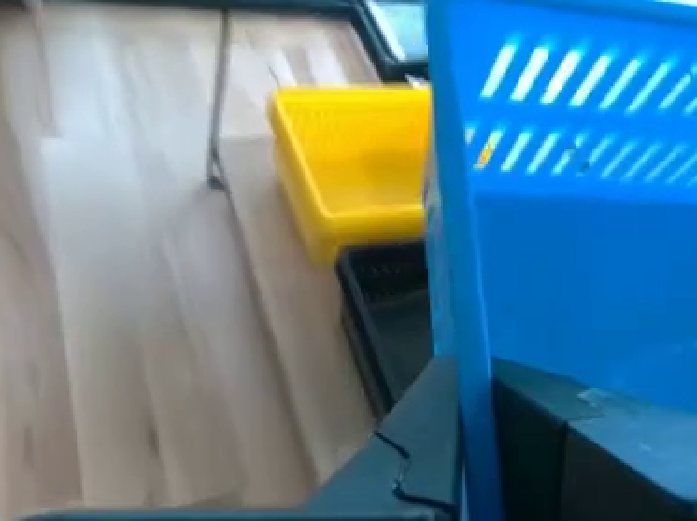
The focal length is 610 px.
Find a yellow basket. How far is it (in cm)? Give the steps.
Pixel: (350, 129)
Edges: (350, 89), (352, 244)
Size in pixels = √((352 - 350)² + (244 - 89)²) = 155 px
Physical size ≈ 11.4 cm
Distance from the camera = focal length × physical size / size in pixels = 610 × 11.4 / 155 = 44.9 cm
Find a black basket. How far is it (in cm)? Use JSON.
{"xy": [380, 269], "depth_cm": 43.4}
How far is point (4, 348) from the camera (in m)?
0.361
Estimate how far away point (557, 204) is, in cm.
20.3
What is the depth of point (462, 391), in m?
0.092
